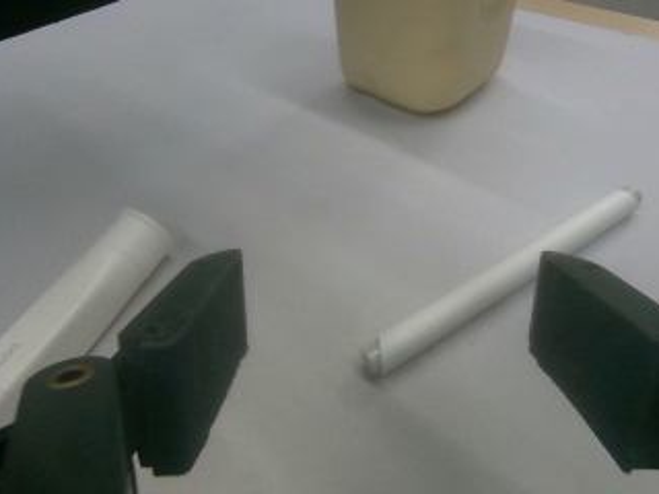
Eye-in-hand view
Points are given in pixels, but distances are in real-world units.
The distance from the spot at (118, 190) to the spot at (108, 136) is 55 mm.
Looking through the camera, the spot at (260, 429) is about 149 mm away.
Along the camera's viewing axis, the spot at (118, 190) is 238 mm out.
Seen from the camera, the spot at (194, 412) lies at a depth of 72 mm.
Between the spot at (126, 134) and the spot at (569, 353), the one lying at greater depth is the spot at (126, 134).
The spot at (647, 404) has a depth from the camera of 65 mm.
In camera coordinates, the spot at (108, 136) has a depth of 273 mm.
